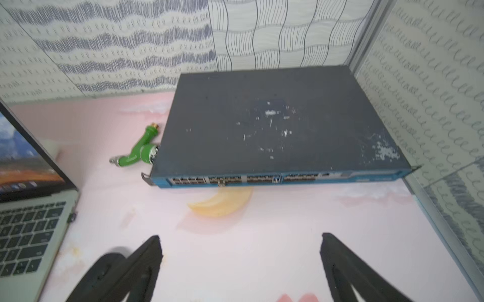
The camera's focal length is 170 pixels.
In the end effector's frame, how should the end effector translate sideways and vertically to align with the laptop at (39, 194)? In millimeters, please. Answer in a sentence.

To line the gripper up with the laptop at (39, 194) in its own frame, it should move 375 mm to the left and 126 mm down.

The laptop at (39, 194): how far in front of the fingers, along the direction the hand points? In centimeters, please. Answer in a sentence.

Along the tool axis, the laptop at (39, 194) sits beyond the tool tip by 17.9 cm.

